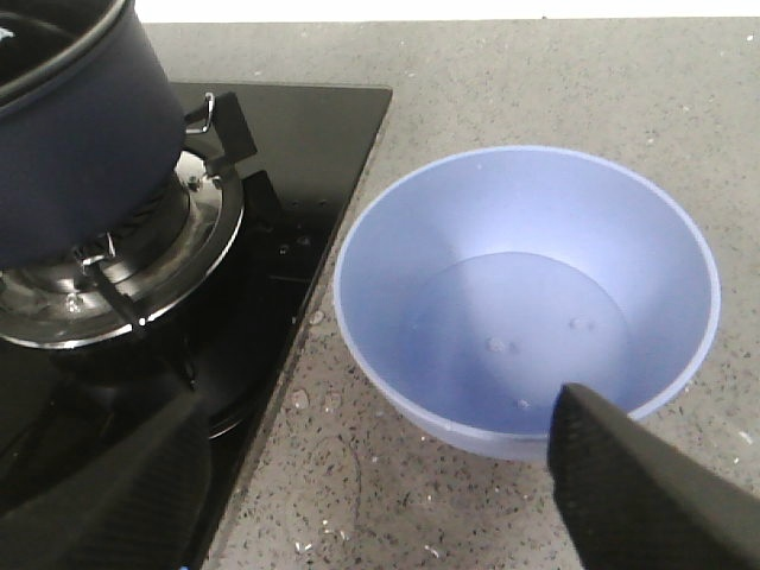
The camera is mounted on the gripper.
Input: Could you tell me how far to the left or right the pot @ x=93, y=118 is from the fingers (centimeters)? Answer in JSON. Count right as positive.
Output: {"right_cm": -12.7}
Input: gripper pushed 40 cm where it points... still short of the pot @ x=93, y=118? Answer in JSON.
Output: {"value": false}
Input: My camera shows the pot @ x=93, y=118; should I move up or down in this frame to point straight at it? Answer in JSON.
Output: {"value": "up"}
